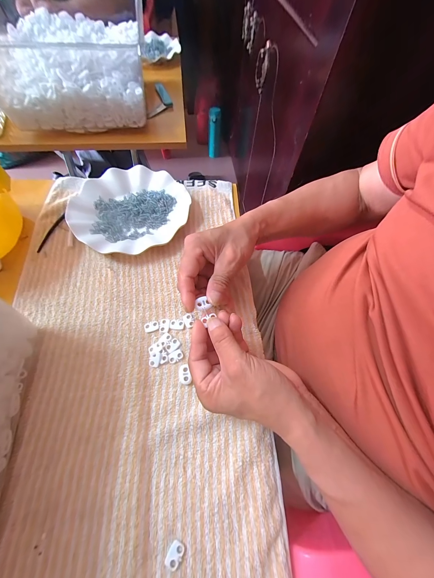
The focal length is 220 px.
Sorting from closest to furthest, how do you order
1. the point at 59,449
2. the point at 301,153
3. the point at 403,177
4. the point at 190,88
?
the point at 59,449 → the point at 403,177 → the point at 301,153 → the point at 190,88

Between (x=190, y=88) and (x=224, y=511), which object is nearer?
(x=224, y=511)

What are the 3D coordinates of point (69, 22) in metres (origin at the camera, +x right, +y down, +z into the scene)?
(-0.315, -0.572, 0.481)

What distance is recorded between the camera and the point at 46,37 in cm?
46.1

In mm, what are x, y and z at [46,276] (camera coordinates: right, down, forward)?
(-241, -17, 317)

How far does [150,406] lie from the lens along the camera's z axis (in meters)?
0.256

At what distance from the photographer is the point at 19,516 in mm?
210

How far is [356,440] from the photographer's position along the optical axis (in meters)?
0.213

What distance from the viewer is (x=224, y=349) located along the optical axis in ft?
0.705

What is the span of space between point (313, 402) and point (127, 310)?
0.804 feet

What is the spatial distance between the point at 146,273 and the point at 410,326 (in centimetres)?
30.7

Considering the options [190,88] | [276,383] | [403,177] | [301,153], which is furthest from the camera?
[190,88]

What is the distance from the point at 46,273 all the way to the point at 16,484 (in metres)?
0.240

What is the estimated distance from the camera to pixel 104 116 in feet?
1.472

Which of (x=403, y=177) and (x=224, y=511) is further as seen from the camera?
(x=403, y=177)

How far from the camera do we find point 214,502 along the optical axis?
220 mm

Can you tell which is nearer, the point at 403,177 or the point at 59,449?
the point at 59,449

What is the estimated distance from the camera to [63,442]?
237mm

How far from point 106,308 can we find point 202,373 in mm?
167

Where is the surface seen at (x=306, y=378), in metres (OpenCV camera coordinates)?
(0.101, 0.101, 0.254)

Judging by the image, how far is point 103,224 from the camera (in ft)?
1.159

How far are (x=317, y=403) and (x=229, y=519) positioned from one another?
0.140 m

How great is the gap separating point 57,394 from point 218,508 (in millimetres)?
210
